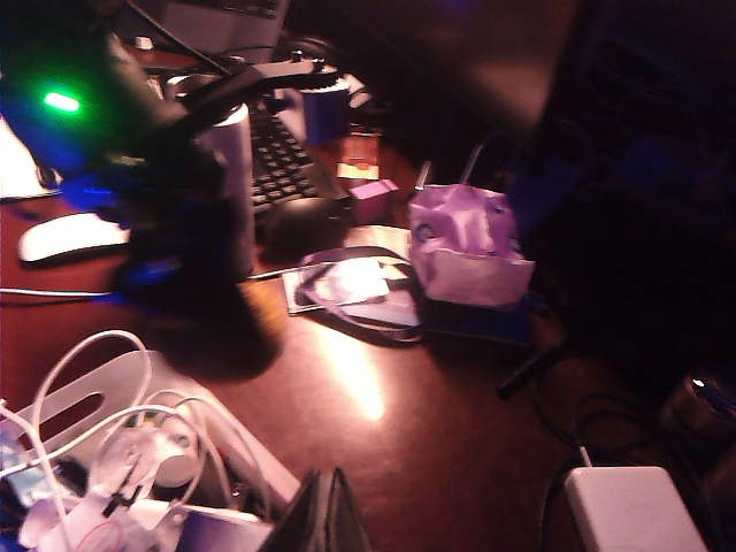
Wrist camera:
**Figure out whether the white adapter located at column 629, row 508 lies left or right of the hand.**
Right.

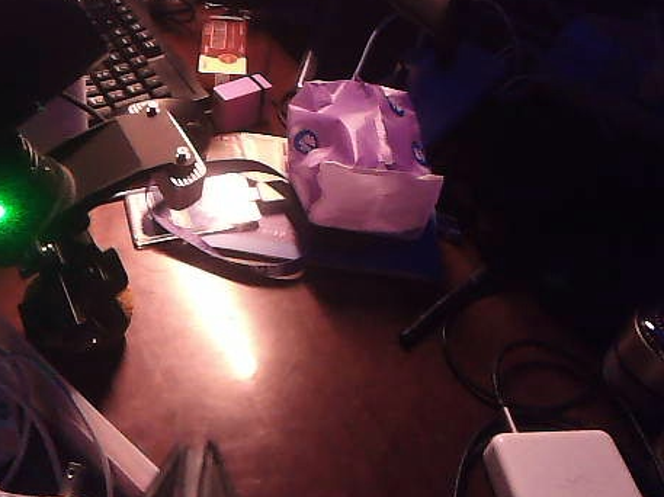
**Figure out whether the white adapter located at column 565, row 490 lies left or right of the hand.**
Right.

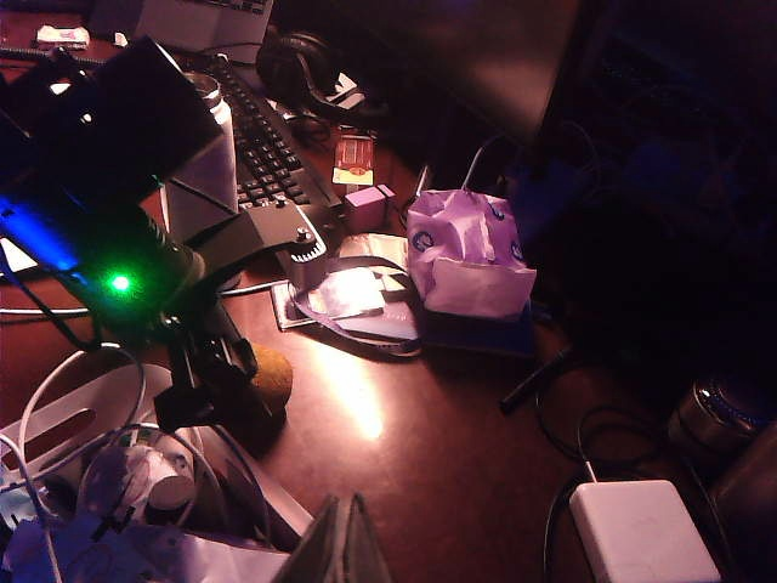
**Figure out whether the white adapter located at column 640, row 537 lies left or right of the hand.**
Right.

